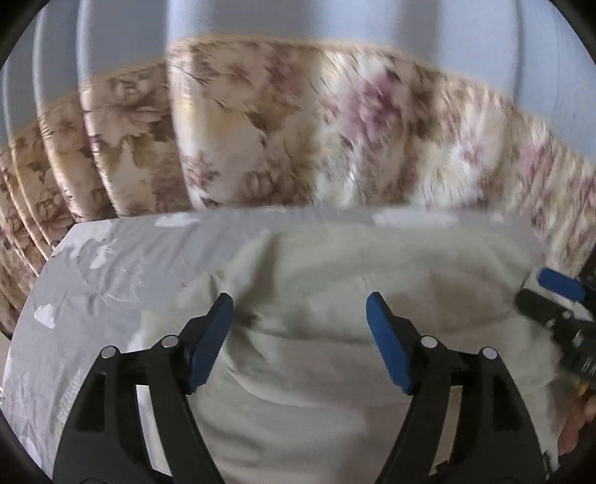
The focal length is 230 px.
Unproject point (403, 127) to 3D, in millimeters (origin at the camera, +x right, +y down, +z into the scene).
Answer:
(179, -188, 324)

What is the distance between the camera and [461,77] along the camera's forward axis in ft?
0.846

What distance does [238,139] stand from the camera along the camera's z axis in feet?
0.957

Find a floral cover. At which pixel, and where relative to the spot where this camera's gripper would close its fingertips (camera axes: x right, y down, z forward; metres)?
(261,123), offset (-0.053, -0.206, 0.177)

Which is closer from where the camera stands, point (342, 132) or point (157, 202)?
point (342, 132)

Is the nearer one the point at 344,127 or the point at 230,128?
the point at 230,128

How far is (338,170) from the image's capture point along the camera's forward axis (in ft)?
1.292

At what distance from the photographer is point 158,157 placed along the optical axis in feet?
1.157

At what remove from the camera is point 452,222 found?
316 mm

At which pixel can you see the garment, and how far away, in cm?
[335, 335], 14.6 cm

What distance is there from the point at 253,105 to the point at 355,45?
0.175m

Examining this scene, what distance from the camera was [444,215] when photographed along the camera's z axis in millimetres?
330

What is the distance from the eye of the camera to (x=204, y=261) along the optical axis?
0.819ft

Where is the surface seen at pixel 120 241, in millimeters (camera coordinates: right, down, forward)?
(-266, 4, 271)

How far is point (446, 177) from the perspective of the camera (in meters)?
0.397

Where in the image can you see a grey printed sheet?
(93, 268)

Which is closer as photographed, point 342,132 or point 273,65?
point 273,65

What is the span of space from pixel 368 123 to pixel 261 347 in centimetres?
32.2

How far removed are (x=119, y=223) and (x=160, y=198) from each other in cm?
10.9
